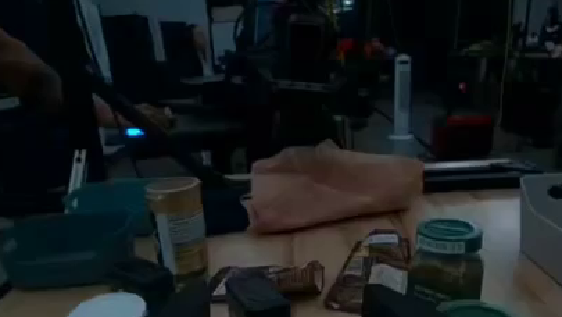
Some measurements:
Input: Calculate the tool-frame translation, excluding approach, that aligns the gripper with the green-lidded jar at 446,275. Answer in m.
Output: You'd move 0.127 m to the right and 0.090 m down.
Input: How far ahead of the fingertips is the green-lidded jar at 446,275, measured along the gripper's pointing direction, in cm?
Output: 18.8 cm forward.
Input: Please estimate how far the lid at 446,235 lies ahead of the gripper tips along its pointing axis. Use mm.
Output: 197 mm from the fingertips.
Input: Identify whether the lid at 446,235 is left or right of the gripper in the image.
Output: Right, as far as I can tell.
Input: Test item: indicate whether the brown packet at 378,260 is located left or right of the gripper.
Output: That's right.
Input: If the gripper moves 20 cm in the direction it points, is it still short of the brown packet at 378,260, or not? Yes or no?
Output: yes
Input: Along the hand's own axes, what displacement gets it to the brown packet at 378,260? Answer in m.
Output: The hand-frame displacement from the fingertips to the brown packet at 378,260 is 0.126 m to the right, 0.152 m down and 0.343 m forward.
